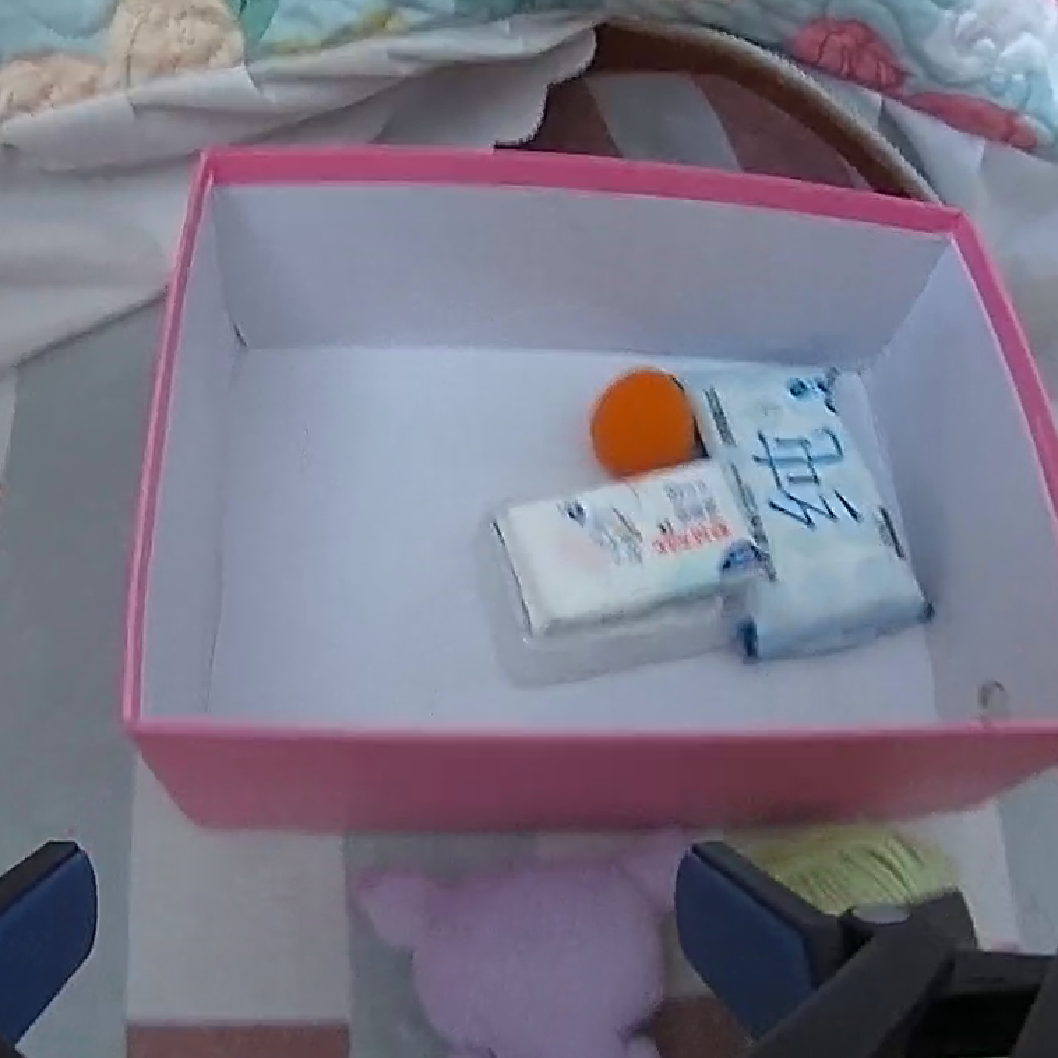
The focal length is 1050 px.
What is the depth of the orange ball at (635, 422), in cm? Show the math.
True size ≈ 4.0 cm
Endpoints: (589, 435), (692, 407)
Apparent size = √((692 - 589)² + (435 - 407)²) = 107 px
Distance from the camera = focal length × true size / apparent size = 1050 × 4.0 / 107 = 39.3 cm
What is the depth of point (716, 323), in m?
0.395
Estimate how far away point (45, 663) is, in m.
0.365
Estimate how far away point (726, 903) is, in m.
0.125
